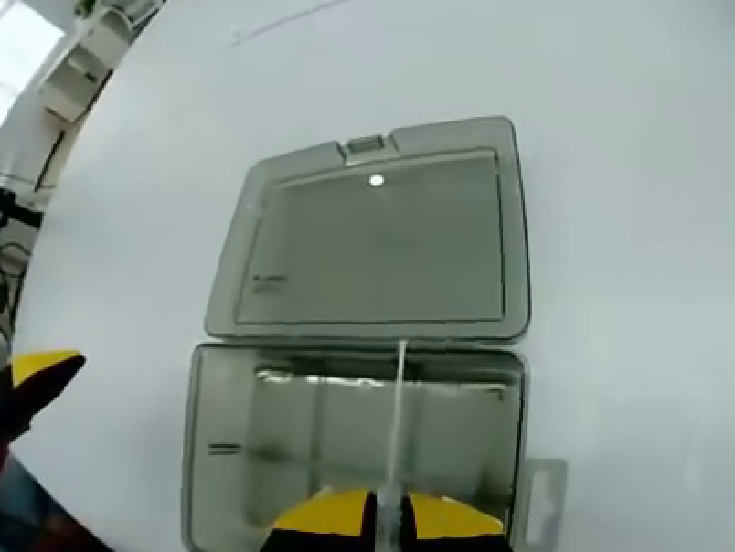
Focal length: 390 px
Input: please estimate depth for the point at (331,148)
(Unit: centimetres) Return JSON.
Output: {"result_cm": 21.4}
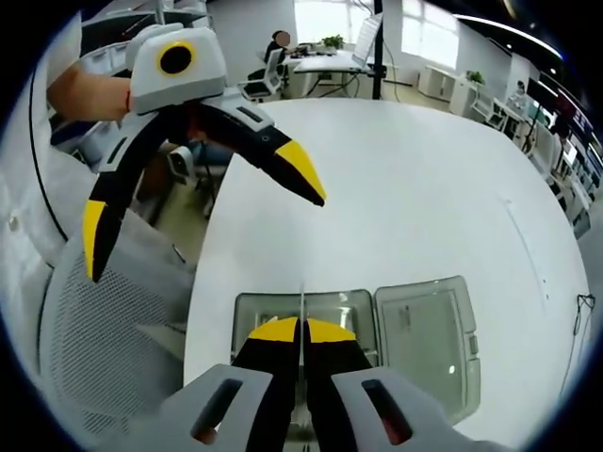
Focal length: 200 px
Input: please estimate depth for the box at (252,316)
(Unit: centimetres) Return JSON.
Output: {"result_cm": 16.8}
